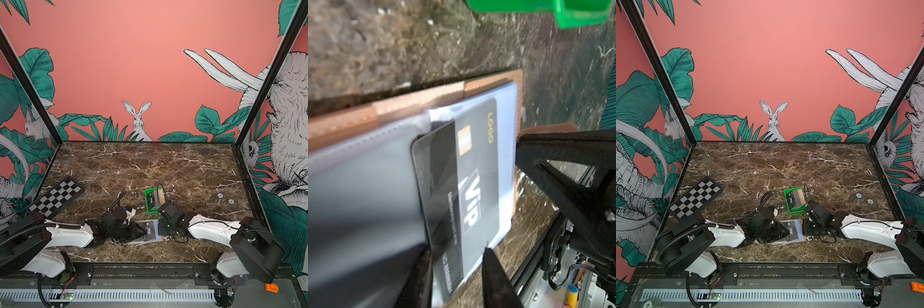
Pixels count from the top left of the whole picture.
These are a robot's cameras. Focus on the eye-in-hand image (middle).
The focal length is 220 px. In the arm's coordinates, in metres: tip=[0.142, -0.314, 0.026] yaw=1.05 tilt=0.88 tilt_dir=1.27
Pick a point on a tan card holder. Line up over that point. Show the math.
Tan card holder: at (320, 144)
Spot straight below the gripper: (442, 254)
Offset right in the image ≈ -0.040 m
Offset up in the image ≈ 0.059 m
Image right, in the arm's axes = (cos(yaw), sin(yaw)) = (cos(1.05), sin(1.05)) = (0.498, 0.867)
Image up, in the arm's axes = (-sin(yaw), cos(yaw)) = (-0.867, 0.498)
Move = offset right · image right + offset up · image up = -0.040 · (0.498, 0.867) + 0.059 · (-0.867, 0.498) = (-0.071, -0.005) m
New position = tip + move = (0.142, -0.314) + (-0.071, -0.005) = (0.071, -0.319) m
Length of the move = √((-0.071)² + (-0.005)²) = 0.071 m
Lined up before the move (within 0.02 m)? 0.071 ≥ 0.02, so no
